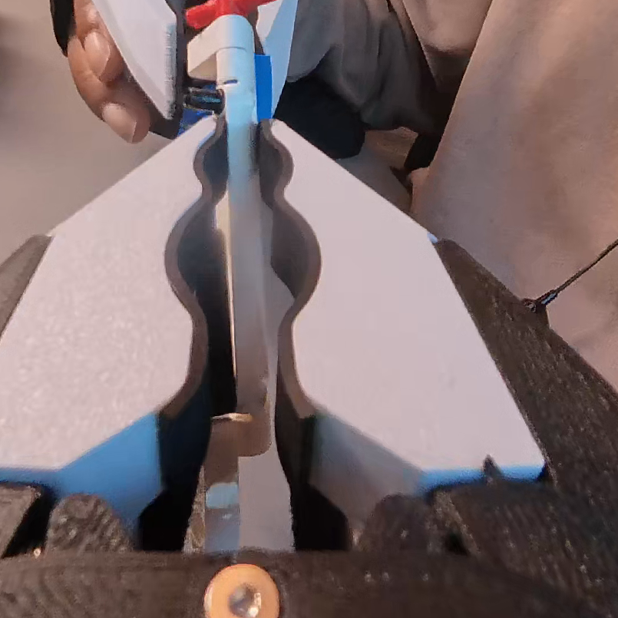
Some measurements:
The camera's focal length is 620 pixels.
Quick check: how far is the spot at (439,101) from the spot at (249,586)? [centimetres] approx. 43.9 cm
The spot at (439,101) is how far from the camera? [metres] approx. 0.447 m
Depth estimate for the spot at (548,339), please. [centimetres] approx. 8.6 cm
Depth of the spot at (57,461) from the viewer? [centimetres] approx. 6.7 cm
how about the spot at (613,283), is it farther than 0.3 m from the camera no
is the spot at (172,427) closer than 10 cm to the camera yes
